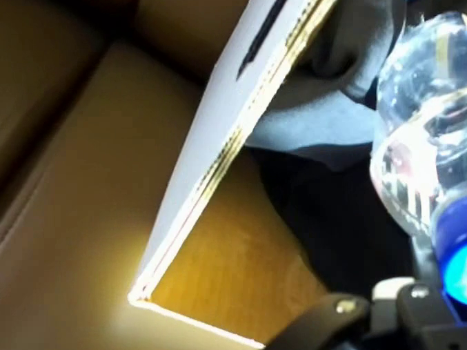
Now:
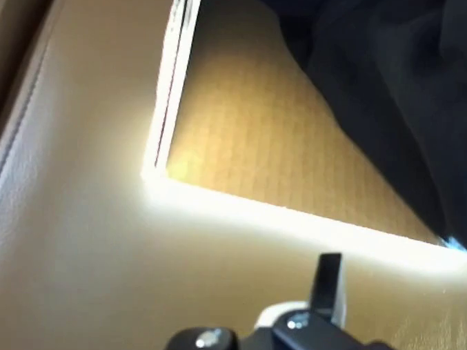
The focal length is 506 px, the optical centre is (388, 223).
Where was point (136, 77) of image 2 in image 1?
[125, 205]
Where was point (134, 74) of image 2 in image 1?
[125, 202]
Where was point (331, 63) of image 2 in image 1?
[305, 212]
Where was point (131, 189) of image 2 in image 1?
[104, 309]
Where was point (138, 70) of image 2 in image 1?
[128, 199]
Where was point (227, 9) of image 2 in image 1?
hidden
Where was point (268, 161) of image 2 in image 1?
[241, 294]
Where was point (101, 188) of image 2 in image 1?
[74, 305]
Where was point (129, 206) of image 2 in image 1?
[99, 325]
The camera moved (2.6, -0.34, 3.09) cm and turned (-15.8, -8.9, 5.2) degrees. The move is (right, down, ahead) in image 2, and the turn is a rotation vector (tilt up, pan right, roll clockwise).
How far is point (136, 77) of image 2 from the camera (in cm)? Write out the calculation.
In image 1: (125, 205)
Lens distortion: small
Corrected for the turn = (125, 205) rotated by (15.8, 8.9, -5.2) degrees = (203, 87)
Disparity in x = 203 - 136 = 67 px
Pixels from centre = 203 - 388 = -185 px
Depth = (focal length · move right - pixels from centre · move ahead) / disparity = (506 · 2.6 - (-185) · 3.09) / 67 = (1315.6 - (-571.65)) / 67 = 1887.25 / 67 = 28.2 cm
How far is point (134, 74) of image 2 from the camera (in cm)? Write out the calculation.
In image 1: (125, 202)
Lens distortion: small
Corrected for the turn = (125, 202) rotated by (15.8, 8.9, -5.2) degrees = (202, 84)
Disparity in x = 202 - 134 = 68 px
Pixels from centre = 202 - 388 = -186 px
Depth = (focal length · move right - pixels from centre · move ahead) / disparity = (506 · 2.6 - (-186) · 3.09) / 68 = (1315.6 - (-574.74)) / 68 = 1890.34 / 68 = 27.8 cm
